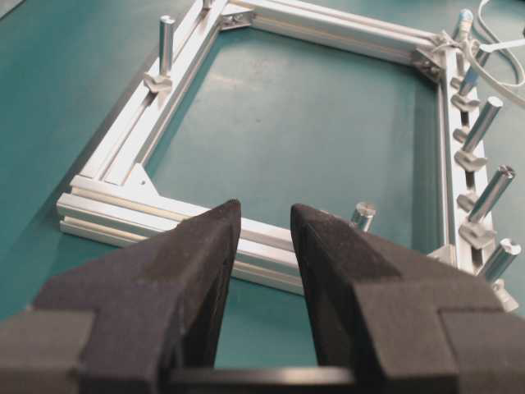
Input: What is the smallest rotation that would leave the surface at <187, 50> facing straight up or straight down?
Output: About 12°
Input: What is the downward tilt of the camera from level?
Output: About 46°
